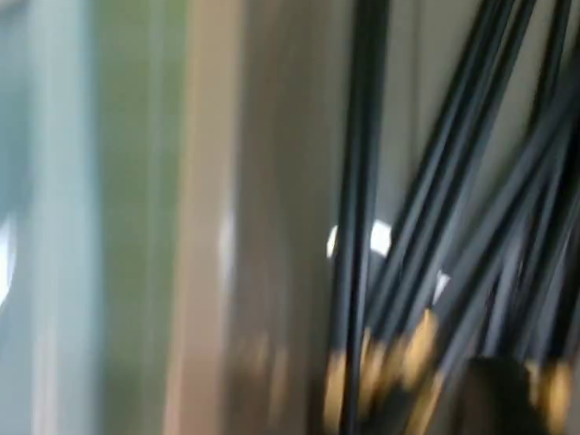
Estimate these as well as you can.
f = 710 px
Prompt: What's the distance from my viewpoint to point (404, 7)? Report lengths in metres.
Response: Approx. 0.258 metres

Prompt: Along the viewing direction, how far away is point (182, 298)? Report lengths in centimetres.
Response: Approx. 26.3 centimetres

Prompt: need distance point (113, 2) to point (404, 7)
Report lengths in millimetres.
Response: Approx. 110 millimetres

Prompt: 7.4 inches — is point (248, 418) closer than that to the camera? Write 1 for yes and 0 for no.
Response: 0

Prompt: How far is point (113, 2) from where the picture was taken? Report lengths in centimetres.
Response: Approx. 27.5 centimetres

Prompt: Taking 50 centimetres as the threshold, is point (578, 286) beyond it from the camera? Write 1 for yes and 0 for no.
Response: 0

